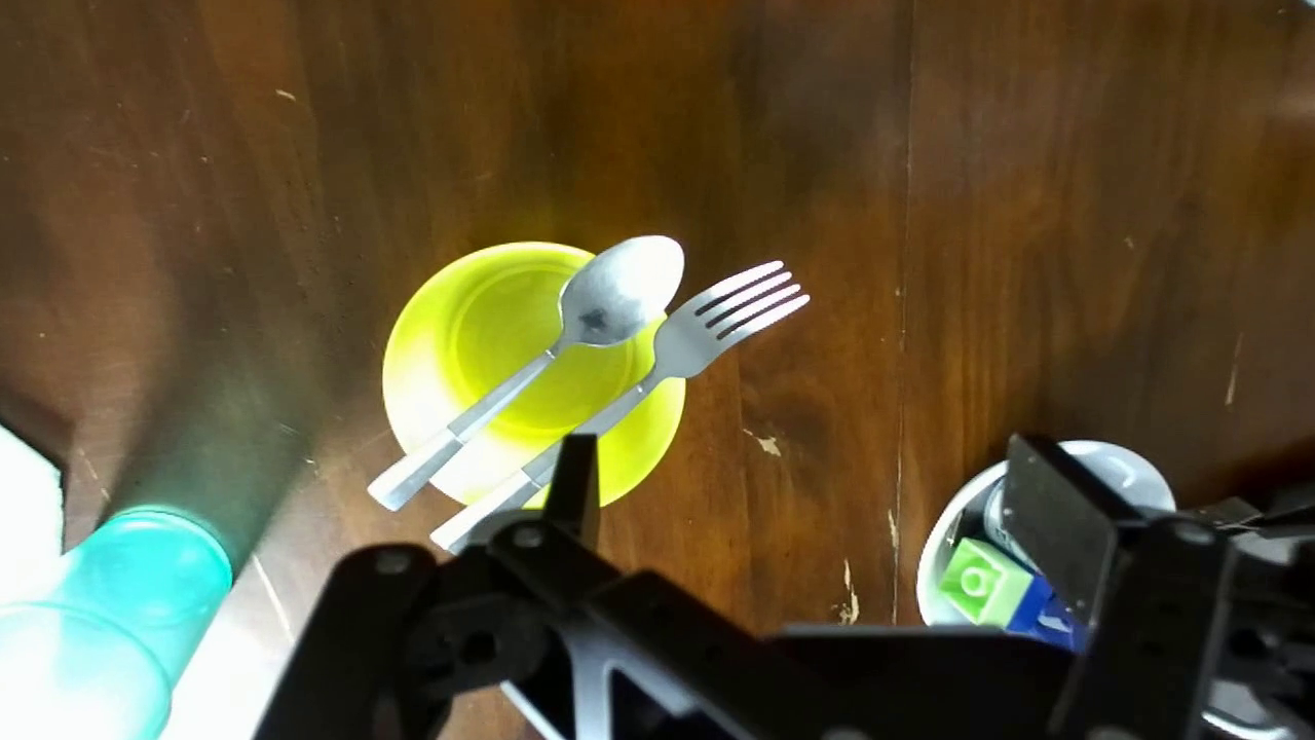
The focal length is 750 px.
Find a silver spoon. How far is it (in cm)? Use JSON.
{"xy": [618, 291], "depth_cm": 27.5}
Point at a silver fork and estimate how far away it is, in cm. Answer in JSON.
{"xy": [746, 301], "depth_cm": 29.2}
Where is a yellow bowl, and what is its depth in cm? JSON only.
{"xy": [477, 322], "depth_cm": 33.9}
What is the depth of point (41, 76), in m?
0.289
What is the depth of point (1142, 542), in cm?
11.4
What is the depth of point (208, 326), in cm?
33.0
